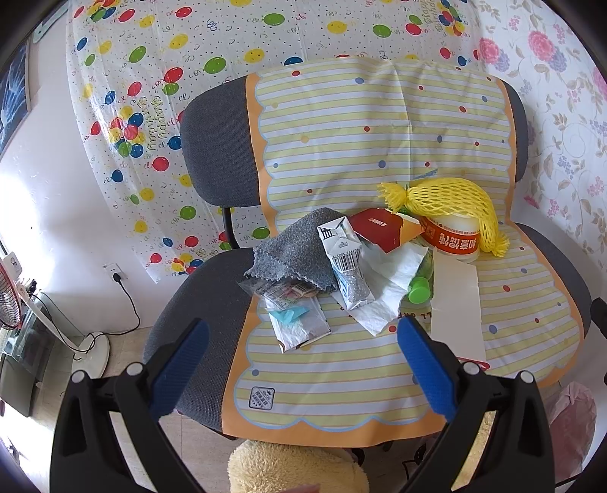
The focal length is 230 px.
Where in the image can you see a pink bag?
(569,413)

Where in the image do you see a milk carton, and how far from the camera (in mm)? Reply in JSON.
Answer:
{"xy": [347, 263], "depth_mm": 251}

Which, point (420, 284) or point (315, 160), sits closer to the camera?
point (420, 284)

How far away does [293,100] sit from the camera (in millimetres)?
357

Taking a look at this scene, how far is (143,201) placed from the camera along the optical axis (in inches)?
22.52

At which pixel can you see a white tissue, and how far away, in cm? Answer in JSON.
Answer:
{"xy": [386, 288], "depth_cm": 29.2}

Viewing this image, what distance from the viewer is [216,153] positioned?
0.42 m

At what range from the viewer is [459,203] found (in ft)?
0.91

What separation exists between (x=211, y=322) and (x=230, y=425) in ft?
0.55

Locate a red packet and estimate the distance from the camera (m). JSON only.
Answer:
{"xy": [379, 225], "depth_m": 0.344}

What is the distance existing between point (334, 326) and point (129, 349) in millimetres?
1086

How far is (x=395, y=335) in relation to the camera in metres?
0.25

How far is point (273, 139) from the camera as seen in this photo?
1.284ft

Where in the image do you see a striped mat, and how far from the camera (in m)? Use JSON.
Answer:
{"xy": [334, 383], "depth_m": 0.234}

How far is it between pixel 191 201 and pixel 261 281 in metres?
0.39

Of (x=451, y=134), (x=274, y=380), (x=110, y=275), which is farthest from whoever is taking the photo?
(x=110, y=275)

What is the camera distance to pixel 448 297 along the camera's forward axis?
27.8 centimetres

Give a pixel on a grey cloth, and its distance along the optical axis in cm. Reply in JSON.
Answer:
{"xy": [299, 248], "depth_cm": 36.0}

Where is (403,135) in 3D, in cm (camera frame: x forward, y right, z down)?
(35.3, 18.1, -21.7)

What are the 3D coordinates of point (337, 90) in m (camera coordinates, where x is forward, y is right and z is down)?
(0.333, 0.061, -0.289)

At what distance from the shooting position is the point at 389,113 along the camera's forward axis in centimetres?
33.7

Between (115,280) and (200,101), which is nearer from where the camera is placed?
(200,101)

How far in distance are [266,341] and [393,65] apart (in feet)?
1.73
